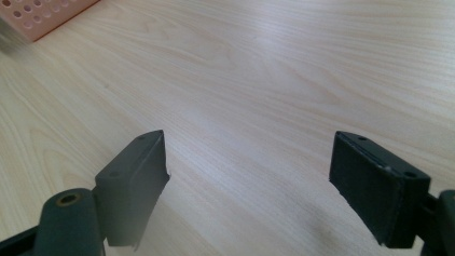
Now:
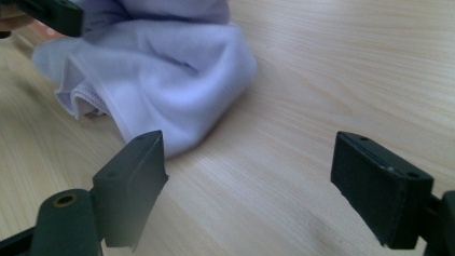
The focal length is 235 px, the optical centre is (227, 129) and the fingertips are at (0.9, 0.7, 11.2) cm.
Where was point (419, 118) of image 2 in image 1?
[407, 105]
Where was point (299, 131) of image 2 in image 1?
[287, 122]
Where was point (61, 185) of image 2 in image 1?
[41, 184]
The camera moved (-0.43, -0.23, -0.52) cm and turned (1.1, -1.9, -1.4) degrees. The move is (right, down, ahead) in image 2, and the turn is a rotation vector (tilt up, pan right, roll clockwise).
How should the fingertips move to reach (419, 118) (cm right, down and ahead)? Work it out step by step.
In image 1: (407, 105)
Lens distortion: small
With the camera's turn undone = (407, 105) rotated by (-1.1, 1.9, 1.4) degrees = (420, 114)
Shift in y = 114 - 118 = -4 px, too small to triangulate
Depth ~ 16.2 cm
Right of the camera ~ 13.4 cm
Down from the camera ~ -0.8 cm
Offset = (right, down, depth) - fingertips = (13.4, -0.8, 16.2) - (0.9, 0.7, 11.2) = (12.5, -1.5, 5.0) cm
Between the fingers? no
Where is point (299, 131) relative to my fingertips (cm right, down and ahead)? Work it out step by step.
In image 1: (287, 122)
Lens distortion: small
With the camera's turn undone = (287, 122) rotated by (-1.1, 1.9, 1.4) degrees = (295, 128)
Shift in x = 295 - 299 = -4 px, too small to triangulate
Depth ~ 17.8 cm
Right of the camera = (x - centre x) * depth / focal length = (299 - 227) * 17.8 / 235 = 5.5 cm
Down from the camera = (y - centre y) * depth / focal length = (131 - 129) * 17.8 / 235 = 0.2 cm
Offset = (right, down, depth) - fingertips = (5.5, 0.2, 17.8) - (0.9, 0.7, 11.2) = (4.6, -0.5, 6.6) cm
Between the fingers? no
